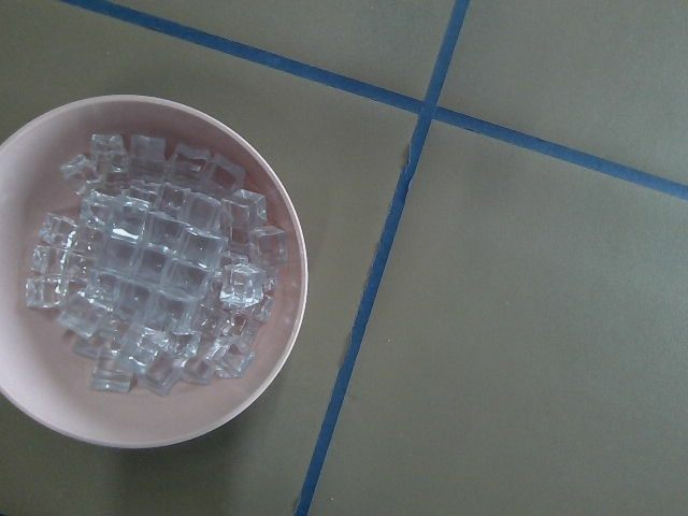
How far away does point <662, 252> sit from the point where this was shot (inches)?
Approximately 15.2 inches.

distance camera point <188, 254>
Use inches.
Maybe 12.8 inches.

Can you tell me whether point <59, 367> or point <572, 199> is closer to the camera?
That would be point <59, 367>.

